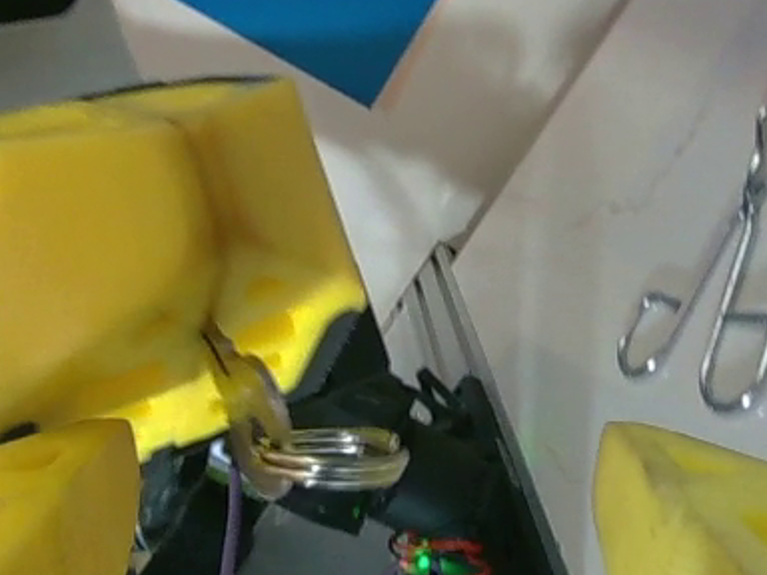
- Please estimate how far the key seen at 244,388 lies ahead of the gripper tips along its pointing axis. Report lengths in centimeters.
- 1.1 centimeters
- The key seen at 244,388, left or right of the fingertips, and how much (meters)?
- 0.016 meters to the left
